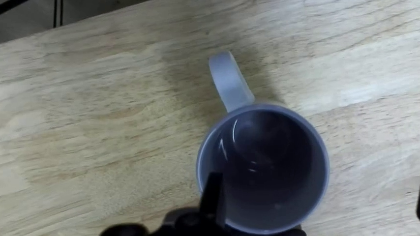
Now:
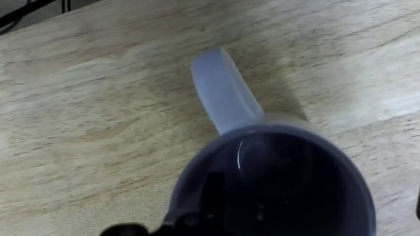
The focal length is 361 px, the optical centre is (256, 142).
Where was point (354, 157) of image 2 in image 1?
[321, 133]
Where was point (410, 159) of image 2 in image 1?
[362, 136]
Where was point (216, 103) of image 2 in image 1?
[227, 90]
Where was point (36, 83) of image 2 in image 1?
[71, 71]
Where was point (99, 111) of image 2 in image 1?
[122, 95]
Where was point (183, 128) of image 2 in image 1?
[189, 109]
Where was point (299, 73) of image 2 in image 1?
[280, 69]
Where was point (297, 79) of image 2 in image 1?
[279, 73]
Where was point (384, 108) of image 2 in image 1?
[344, 97]
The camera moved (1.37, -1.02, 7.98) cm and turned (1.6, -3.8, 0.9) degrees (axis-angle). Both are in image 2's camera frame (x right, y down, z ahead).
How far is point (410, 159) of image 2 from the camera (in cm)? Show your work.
Same point in image 1: (362, 136)
Lens distortion: small
With the camera's turn undone = (362, 136) rotated by (-1.6, 3.8, -0.9) degrees = (389, 144)
Shift in x = 389 - 410 = -21 px
Pixels from centre = 389 - 256 = 133 px
Depth = (focal length * move right - pixels from centre * move ahead) / shift = (361 * 1.37 - 133 * 7.98) / (-21) = (494.57 - 1061.34) / (-21) = -566.77 / (-21) = 27.0 cm
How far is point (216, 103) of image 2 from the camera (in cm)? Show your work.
Same point in image 1: (227, 90)
Lens distortion: small
With the camera's turn undone = (227, 90) rotated by (-1.6, 3.8, -0.9) degrees = (250, 101)
Shift in x = 250 - 216 = 34 px
Pixels from centre = 250 - 256 = -6 px
Depth = (focal length * move right - pixels from centre * move ahead) / shift = (361 * 1.37 - (-6) * 7.98) / 34 = (494.57 - (-47.88)) / 34 = 542.45 / 34 = 16.0 cm
